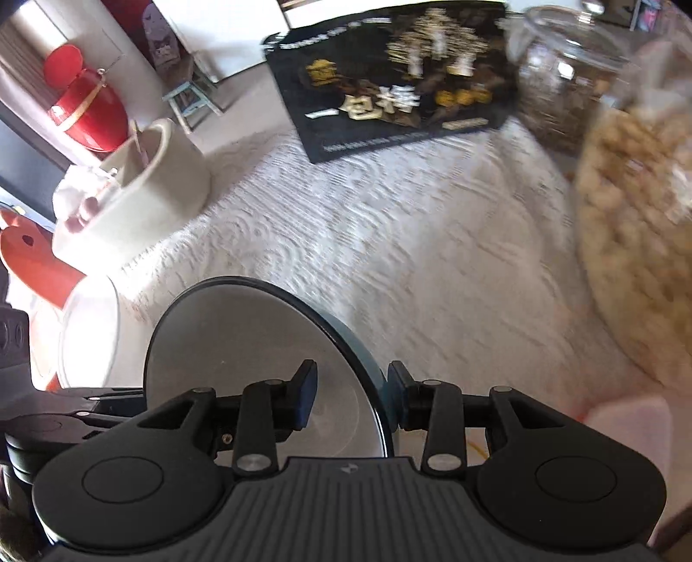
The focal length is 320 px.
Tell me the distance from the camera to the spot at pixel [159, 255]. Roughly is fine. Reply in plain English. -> It's about 15 inches away.
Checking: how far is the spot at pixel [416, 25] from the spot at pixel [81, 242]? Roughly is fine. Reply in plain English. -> About 17 inches apart.
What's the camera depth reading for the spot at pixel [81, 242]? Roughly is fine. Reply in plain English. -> The camera is 12 inches from the spot at pixel [81, 242].
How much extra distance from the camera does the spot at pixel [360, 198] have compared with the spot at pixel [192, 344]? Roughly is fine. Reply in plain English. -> It's 7 inches deeper.
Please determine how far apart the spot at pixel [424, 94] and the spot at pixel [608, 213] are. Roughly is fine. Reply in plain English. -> Close to 8 inches.
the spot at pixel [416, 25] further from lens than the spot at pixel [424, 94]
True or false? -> False
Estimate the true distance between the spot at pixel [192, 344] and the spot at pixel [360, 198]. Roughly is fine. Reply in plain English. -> Estimated: 9 inches.
